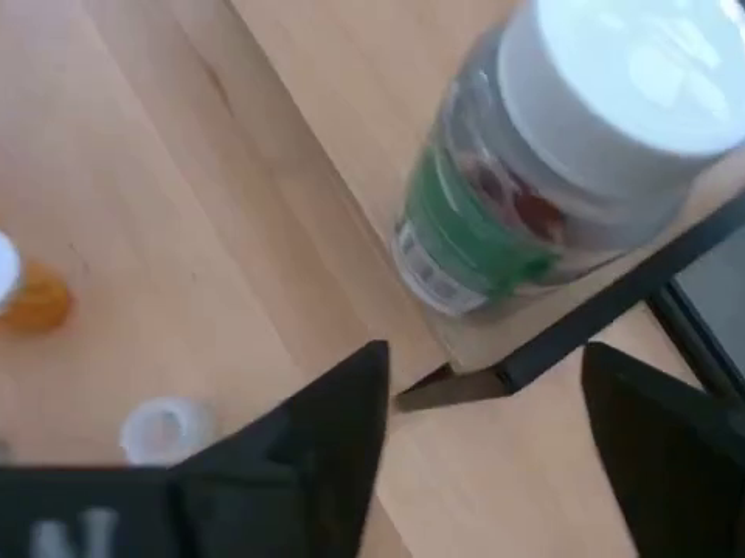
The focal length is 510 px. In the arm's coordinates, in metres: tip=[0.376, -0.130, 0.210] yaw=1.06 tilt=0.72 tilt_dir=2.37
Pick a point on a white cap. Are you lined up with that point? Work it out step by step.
White cap: pixel (579, 155)
Going straight down, the gripper lands at: (376, 423)
Offset right in the picture ≈ 0.010 m
Offset up in the picture ≈ 0.035 m
Picture right, in the arm's axes = (cos(yaw), sin(yaw)) = (cos(1.06), sin(1.06)) = (0.489, 0.872)
Picture up, in the arm's axes = (-sin(yaw), cos(yaw)) = (-0.872, 0.489)
Move = offset right * picture right + offset up * picture up = 0.010 * (0.489, 0.872) + 0.035 * (-0.872, 0.489) = (-0.026, 0.026) m
New position = tip + move = (0.376, -0.130) + (-0.026, 0.026) = (0.350, -0.104) m
Distance to move = sqrt((-0.026)^2 + 0.026^2) = 0.037 m
Lined up (within 0.02 m)? 0.037 >= 0.02, so no
